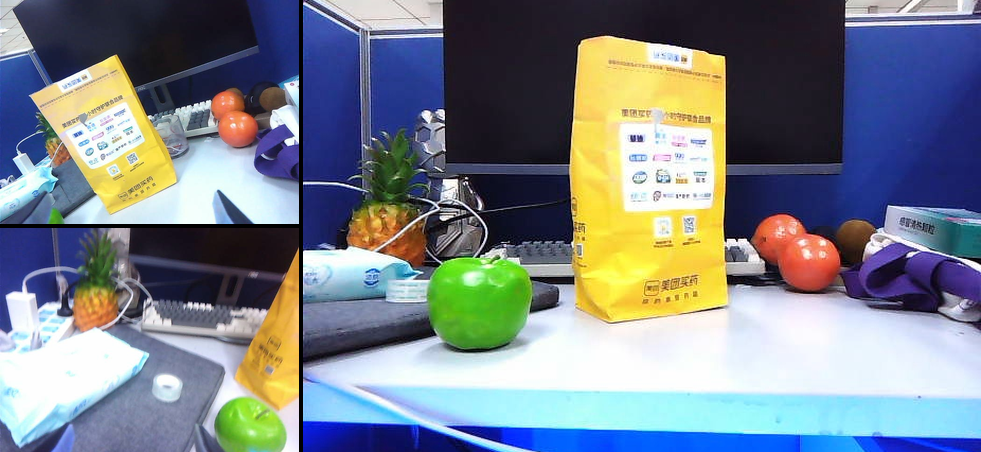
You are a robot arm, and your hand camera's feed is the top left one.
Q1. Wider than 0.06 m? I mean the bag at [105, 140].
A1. Yes.

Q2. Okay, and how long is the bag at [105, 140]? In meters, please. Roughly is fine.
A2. 0.27 m.

